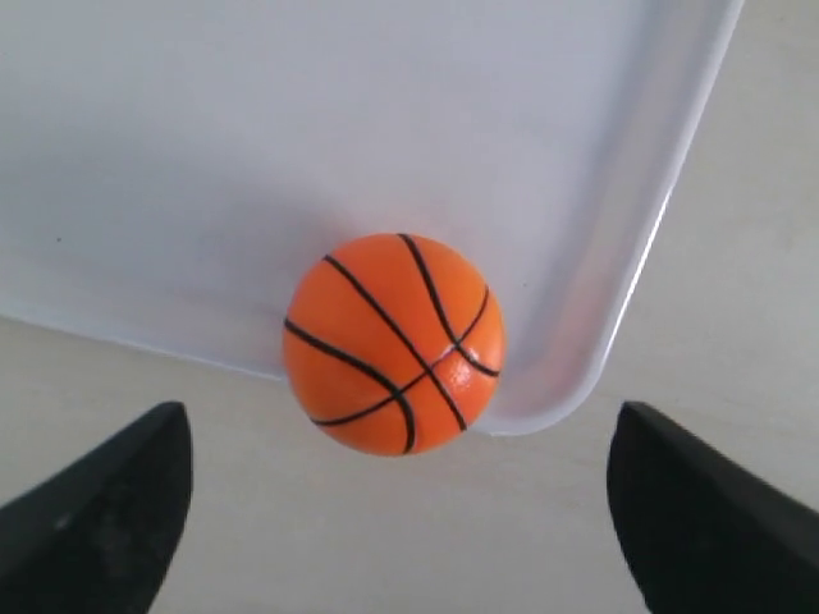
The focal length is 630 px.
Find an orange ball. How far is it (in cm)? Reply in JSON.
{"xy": [393, 344], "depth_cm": 14.3}
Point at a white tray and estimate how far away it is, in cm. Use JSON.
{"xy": [195, 147], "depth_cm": 18.7}
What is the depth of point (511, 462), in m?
0.216
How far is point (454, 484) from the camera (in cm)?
21.6
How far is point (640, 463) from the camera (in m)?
0.107
